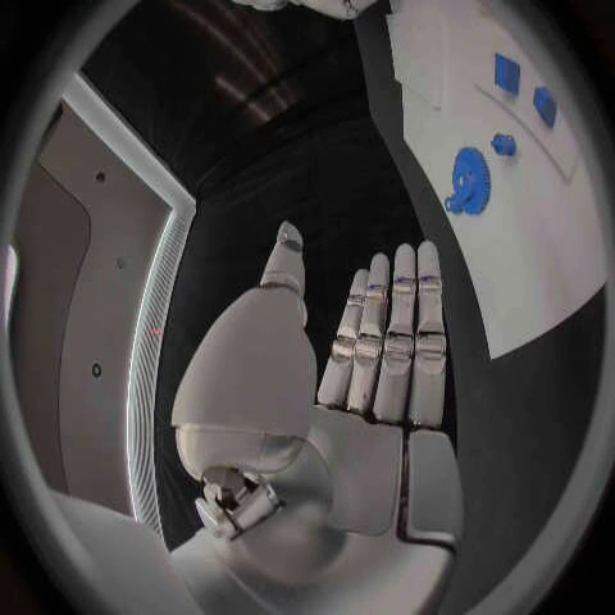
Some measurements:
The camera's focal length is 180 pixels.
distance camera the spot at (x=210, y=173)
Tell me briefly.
Depth: 121 cm.

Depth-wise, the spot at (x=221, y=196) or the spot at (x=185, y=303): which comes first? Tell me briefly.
The spot at (x=185, y=303), by the look of it.

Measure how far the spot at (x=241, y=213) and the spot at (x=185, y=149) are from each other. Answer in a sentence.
That's roughly 79 cm.

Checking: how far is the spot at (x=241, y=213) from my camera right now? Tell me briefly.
About 104 cm.

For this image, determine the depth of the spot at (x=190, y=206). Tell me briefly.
Estimated at 134 cm.

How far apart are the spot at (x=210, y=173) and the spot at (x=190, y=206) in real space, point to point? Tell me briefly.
About 36 cm apart.

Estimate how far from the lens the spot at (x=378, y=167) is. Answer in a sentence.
It's roughly 75 cm from the lens.

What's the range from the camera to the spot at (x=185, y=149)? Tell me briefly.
Somewhere near 98 cm.

